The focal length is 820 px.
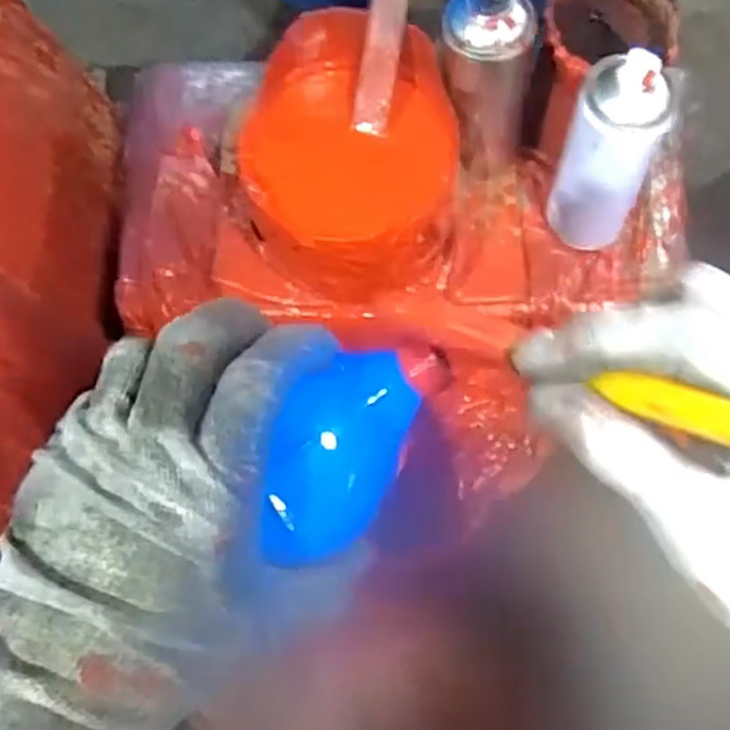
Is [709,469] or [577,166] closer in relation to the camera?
[709,469]

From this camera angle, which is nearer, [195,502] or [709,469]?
[709,469]

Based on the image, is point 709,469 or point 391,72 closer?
point 709,469

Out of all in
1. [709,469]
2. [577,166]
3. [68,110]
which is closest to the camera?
[709,469]

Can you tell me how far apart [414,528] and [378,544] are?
0.04m

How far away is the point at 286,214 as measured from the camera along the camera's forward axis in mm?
581

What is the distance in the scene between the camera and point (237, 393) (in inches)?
10.57

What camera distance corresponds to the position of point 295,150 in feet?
1.97

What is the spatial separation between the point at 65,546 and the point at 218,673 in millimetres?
66

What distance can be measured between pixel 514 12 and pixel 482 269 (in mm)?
196

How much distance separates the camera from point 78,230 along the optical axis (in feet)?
2.62

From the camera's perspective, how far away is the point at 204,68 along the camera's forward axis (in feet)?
2.54

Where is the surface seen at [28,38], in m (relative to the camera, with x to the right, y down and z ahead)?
(-0.302, -0.294, 0.754)

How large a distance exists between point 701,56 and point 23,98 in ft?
2.58

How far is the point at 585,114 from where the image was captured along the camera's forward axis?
0.55 metres

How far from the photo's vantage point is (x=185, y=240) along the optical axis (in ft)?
2.19

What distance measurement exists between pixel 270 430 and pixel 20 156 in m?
0.56

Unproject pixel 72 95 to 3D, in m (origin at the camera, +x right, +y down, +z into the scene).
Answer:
(-0.282, -0.261, 0.811)

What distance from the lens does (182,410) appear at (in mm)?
272

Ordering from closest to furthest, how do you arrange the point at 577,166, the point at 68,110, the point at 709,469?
the point at 709,469, the point at 577,166, the point at 68,110

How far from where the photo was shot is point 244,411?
0.27m

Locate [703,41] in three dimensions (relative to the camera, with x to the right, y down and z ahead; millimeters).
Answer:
(427, -409, 1010)

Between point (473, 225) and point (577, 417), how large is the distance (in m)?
0.45
